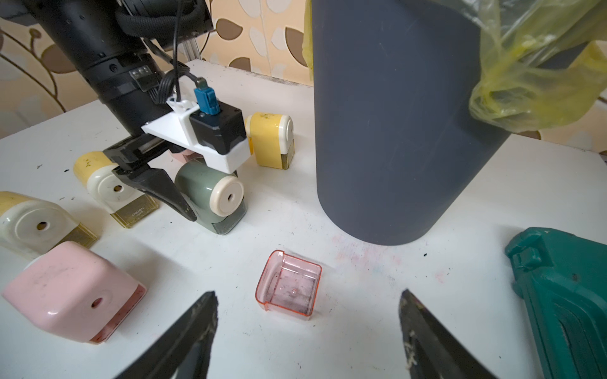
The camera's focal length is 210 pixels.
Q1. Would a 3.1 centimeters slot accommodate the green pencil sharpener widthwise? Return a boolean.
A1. false

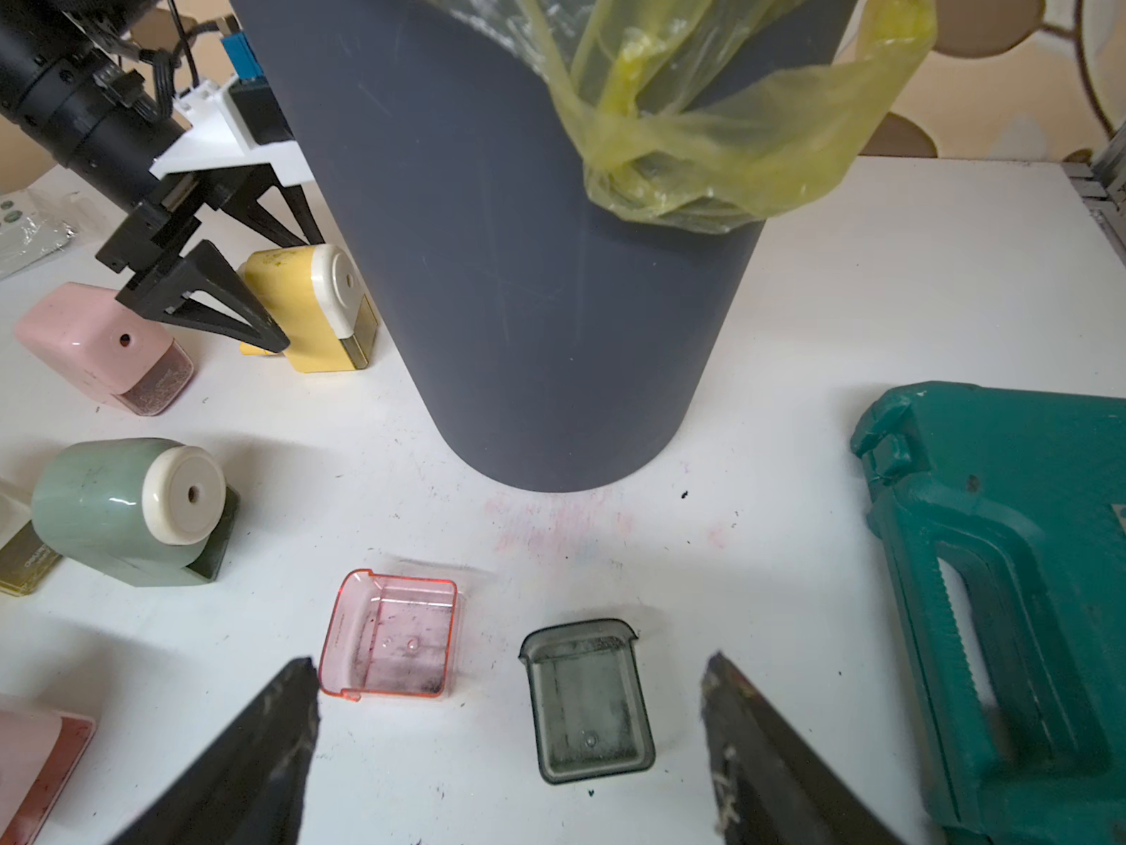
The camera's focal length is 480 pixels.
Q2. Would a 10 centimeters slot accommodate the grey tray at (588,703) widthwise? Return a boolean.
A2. true

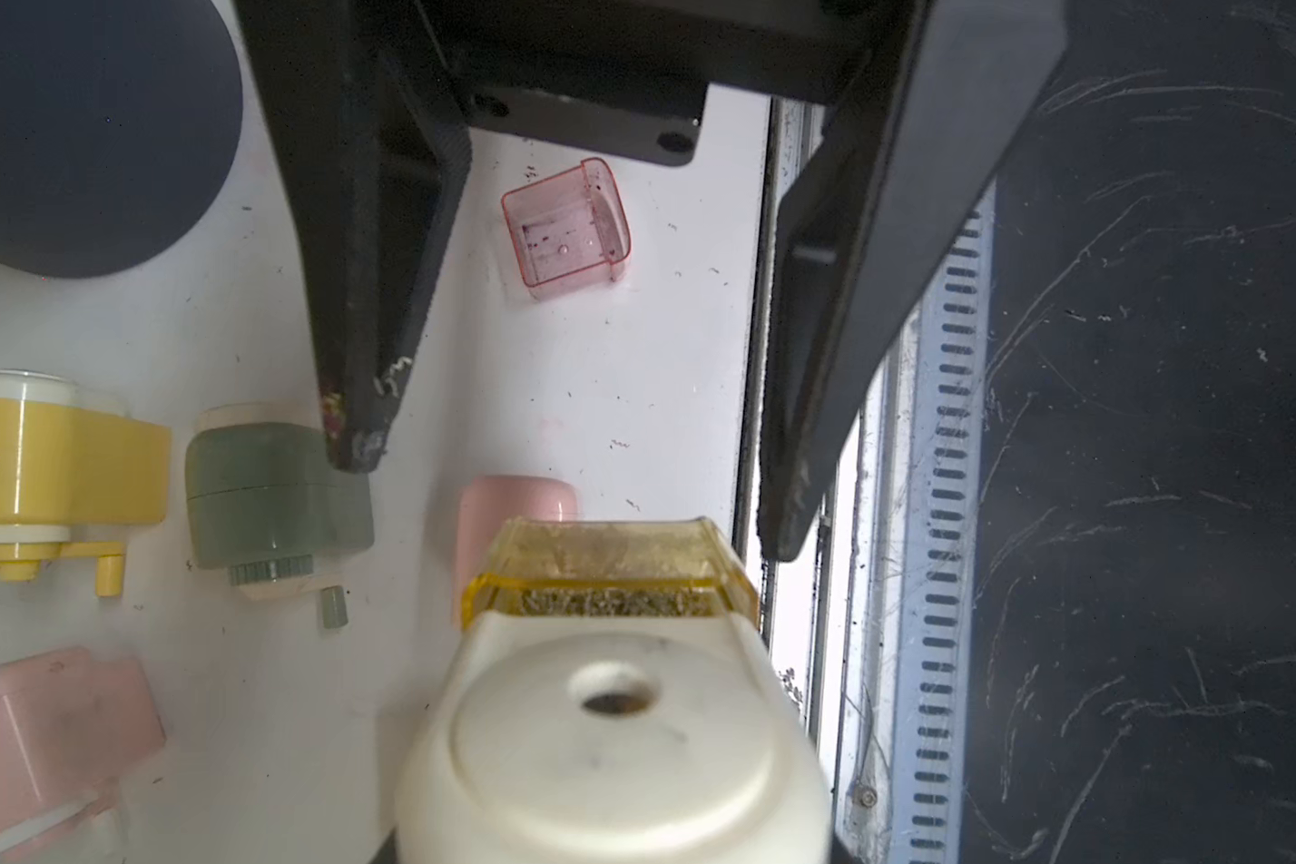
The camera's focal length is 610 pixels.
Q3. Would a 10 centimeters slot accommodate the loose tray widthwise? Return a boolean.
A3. true

